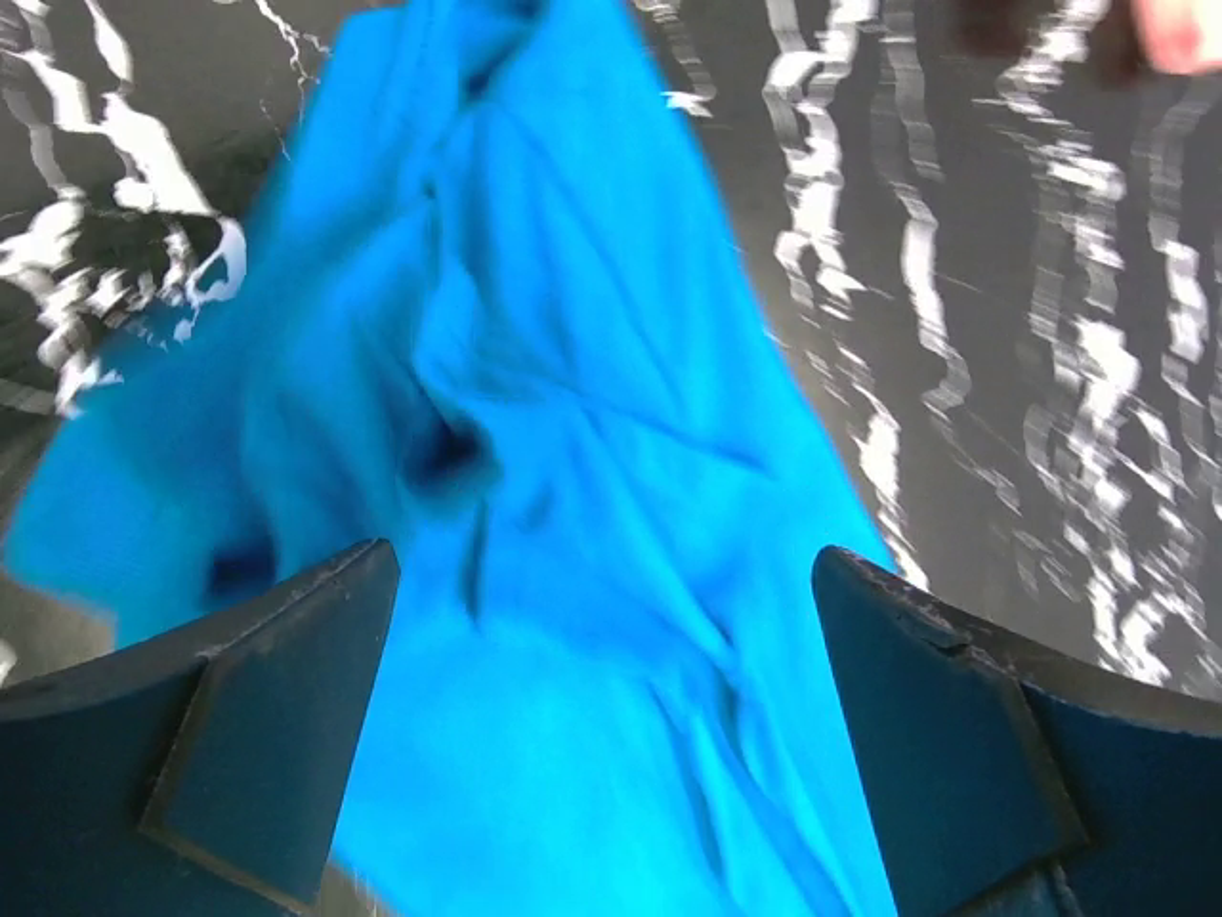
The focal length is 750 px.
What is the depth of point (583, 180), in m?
0.224
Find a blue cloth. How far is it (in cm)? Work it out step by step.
Location: (489, 354)
Opposite edges: (46, 458), (835, 458)
Size in the image = 835 − 46 = 789 px
Physical size ≈ 24.3 cm
Distance from the camera = focal length × physical size ÷ size in the image = 750 × 24.3 ÷ 789 = 23.1 cm
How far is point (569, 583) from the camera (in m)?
0.244
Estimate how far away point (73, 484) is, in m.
0.191
